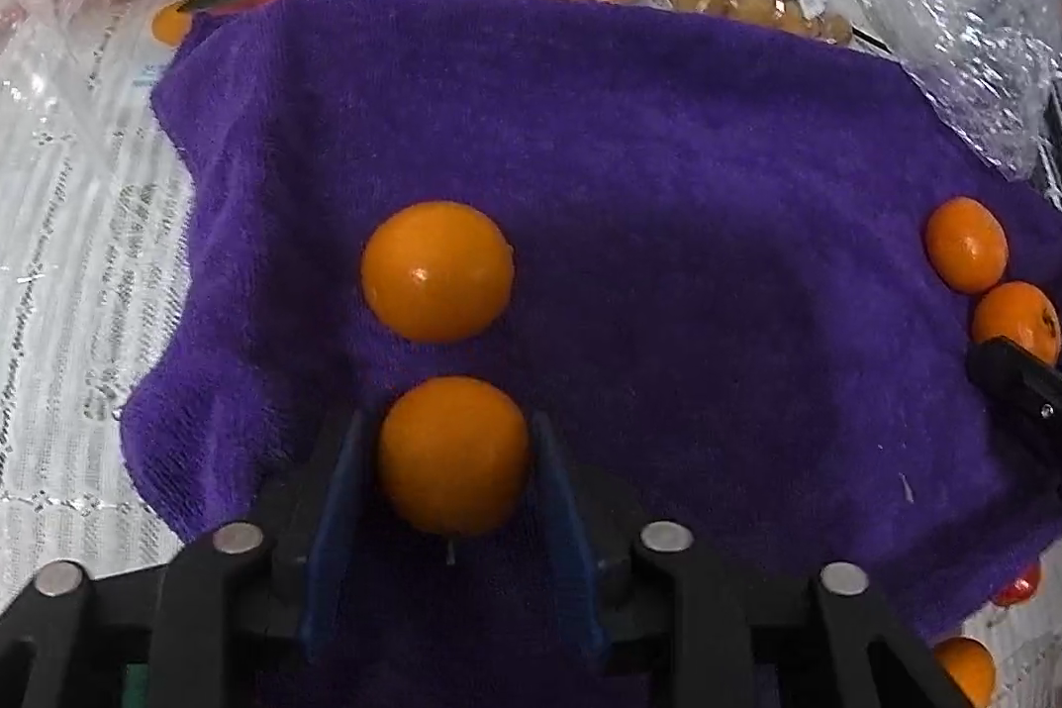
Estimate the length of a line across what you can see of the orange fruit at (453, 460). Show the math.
Actual span ≈ 3.1 cm
Opposite edges: (453, 377), (453, 536)
Apparent span = 536 − 377 = 159 px
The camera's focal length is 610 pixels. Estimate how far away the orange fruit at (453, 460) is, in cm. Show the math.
Distance from the camera = focal length × actual span / apparent span = 610 × 3.1 / 159 = 11.9 cm
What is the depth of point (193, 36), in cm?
19.9
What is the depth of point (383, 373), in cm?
14.3
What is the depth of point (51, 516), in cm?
11.6
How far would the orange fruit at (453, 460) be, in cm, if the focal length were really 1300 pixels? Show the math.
Distance from the camera = focal length × actual span / apparent span = 1300 × 3.1 / 159 = 25.3 cm
